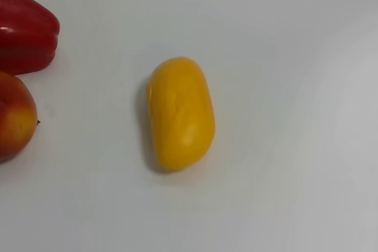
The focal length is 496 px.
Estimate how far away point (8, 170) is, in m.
0.438
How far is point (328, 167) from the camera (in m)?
0.458
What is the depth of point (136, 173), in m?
0.442
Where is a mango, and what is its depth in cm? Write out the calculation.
Pixel: (180, 112)
Opposite edges: (149, 117), (212, 109)
Size in the image = sqrt((212 - 149)**2 + (117 - 109)**2) = 64 px
Actual size ~ 5.8 cm
Depth = focal length * actual size / size in the image = 496 * 5.8 / 64 = 44.9 cm
